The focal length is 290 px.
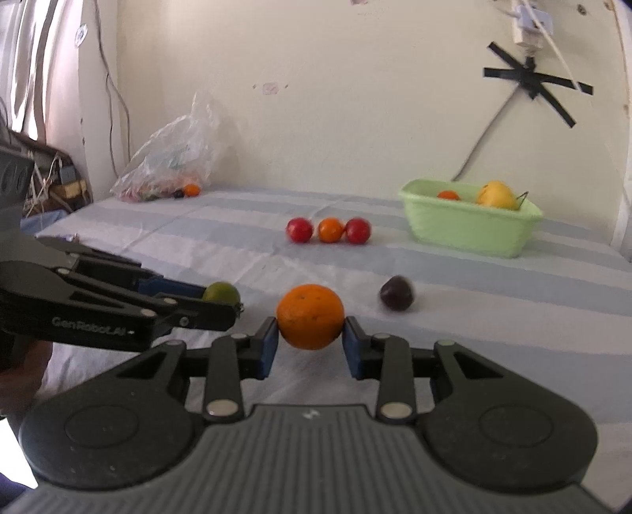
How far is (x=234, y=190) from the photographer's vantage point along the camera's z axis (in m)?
0.61

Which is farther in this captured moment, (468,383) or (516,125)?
(516,125)

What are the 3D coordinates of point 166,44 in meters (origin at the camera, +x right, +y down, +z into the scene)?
(-0.378, -0.557, 0.555)

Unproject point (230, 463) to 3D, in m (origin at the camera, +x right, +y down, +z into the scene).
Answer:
(-0.014, 0.036, 0.041)

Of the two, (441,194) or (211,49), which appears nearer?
(441,194)

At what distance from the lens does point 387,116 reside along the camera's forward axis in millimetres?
473

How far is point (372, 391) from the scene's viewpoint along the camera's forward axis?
14.7 centimetres

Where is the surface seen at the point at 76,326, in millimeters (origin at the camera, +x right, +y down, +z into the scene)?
(-91, 27, 84)

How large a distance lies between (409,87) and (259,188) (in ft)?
1.22

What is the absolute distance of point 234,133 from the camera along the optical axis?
60.5 cm

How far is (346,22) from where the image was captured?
0.41 metres

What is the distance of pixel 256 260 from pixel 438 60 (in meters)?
0.45

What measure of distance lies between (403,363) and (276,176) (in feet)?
1.91

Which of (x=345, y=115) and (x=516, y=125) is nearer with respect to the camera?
(x=516, y=125)

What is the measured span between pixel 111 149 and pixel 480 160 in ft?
3.20

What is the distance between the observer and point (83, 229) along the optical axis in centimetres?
43.0

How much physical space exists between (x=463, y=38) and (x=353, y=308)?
0.49 meters

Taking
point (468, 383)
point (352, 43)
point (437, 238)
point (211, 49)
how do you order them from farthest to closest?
point (211, 49), point (352, 43), point (437, 238), point (468, 383)

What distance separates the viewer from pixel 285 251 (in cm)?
30.9

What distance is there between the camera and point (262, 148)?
1.955 ft

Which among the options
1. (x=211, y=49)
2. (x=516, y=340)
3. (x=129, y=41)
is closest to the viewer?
(x=516, y=340)

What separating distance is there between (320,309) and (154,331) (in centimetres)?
7.4

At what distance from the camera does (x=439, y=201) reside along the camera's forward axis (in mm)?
272
